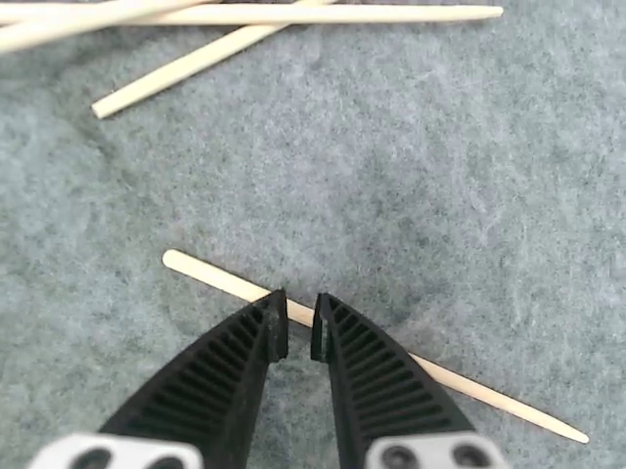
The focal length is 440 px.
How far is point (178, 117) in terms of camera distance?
0.142 metres

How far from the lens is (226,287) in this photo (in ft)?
0.462

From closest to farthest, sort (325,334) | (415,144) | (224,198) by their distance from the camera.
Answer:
(325,334)
(224,198)
(415,144)

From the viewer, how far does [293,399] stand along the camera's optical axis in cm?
14.6

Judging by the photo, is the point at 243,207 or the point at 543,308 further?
the point at 543,308

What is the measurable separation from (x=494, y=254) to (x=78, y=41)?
16.8 cm

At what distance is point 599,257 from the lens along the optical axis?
208 mm

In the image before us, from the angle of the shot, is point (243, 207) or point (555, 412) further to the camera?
point (555, 412)

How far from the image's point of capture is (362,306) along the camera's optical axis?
160 millimetres

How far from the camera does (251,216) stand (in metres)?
0.148

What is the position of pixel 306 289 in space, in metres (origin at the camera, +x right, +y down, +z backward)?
(-0.005, 0.019, -0.153)

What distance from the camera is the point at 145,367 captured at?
0.431 feet

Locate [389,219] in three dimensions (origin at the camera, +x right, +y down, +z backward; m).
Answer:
(0.026, -0.006, -0.168)

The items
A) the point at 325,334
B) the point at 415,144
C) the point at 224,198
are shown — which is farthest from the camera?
the point at 415,144

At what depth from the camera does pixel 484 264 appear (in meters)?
0.182

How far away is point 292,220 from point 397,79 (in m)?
0.073

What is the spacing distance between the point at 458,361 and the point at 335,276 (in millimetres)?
62

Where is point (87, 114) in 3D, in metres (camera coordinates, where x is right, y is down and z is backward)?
(-0.070, -0.036, -0.132)

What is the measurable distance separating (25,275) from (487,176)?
0.169 m

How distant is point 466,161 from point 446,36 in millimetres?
54

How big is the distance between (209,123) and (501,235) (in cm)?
12.6

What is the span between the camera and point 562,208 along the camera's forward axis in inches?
7.96

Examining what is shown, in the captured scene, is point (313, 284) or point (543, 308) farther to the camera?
point (543, 308)
